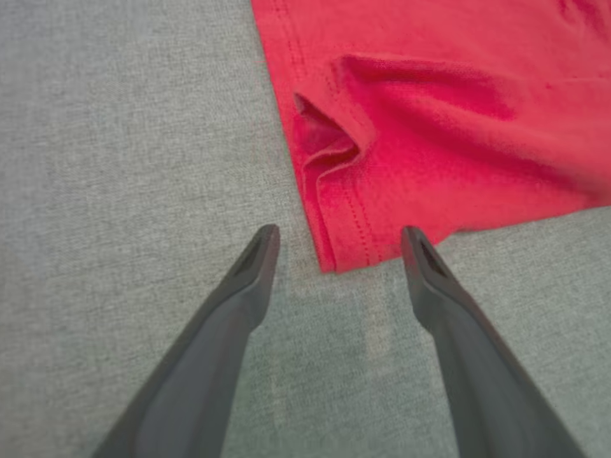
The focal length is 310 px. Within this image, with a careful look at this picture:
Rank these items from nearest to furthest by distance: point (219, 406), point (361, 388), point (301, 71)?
point (219, 406) → point (361, 388) → point (301, 71)

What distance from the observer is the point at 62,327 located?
0.118 m

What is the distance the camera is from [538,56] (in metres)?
0.155

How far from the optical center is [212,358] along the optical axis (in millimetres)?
68

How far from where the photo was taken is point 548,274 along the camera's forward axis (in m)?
0.133

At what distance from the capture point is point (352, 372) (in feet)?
0.396

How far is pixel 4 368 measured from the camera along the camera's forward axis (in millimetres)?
114

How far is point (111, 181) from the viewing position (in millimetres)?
129

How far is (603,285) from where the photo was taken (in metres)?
0.135

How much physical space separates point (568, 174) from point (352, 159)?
100 mm

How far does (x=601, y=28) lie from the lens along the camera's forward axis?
0.536 feet

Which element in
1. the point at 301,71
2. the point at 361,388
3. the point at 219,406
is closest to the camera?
the point at 219,406

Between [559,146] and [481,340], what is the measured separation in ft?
0.375

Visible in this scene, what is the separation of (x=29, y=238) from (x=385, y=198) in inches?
5.53

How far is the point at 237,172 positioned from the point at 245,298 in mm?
68

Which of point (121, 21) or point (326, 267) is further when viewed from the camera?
point (121, 21)

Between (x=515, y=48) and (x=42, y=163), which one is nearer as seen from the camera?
(x=42, y=163)

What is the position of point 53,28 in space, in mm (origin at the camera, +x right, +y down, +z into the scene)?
(-119, -95, 146)

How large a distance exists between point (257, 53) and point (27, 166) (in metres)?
0.108

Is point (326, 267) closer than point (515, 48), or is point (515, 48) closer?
point (326, 267)

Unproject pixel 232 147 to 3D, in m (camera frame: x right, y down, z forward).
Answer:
(-0.031, -0.035, 0.135)

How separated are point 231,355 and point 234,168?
8.1 centimetres

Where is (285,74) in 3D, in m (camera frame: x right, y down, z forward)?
(-0.009, -0.071, 0.142)
